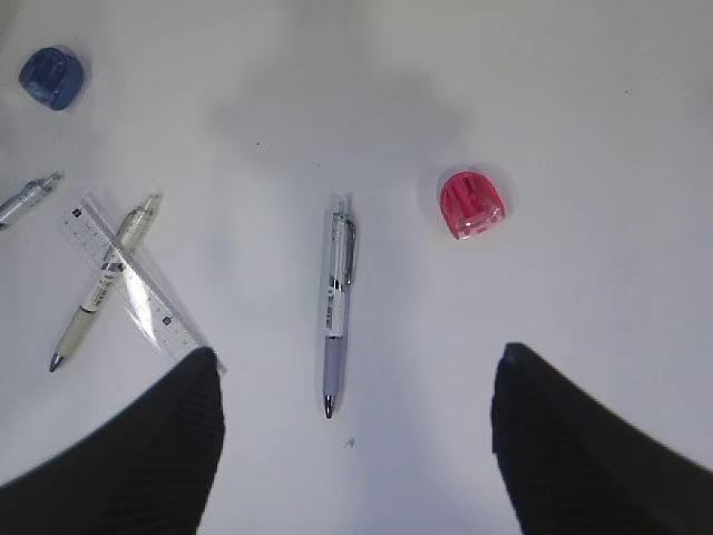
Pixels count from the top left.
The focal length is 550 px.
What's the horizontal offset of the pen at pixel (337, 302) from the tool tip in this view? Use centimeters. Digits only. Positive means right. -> -0.7
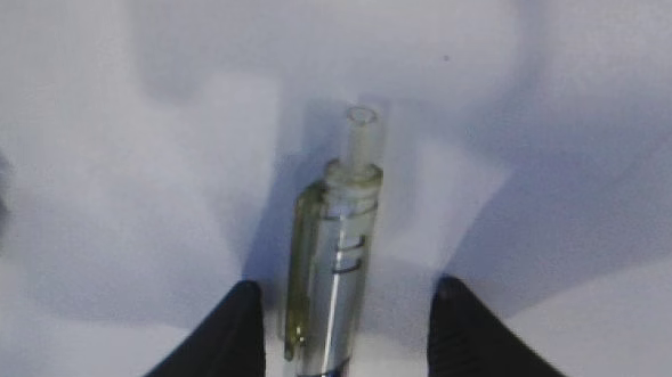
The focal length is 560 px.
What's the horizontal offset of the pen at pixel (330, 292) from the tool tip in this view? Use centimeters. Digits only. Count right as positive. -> -0.3
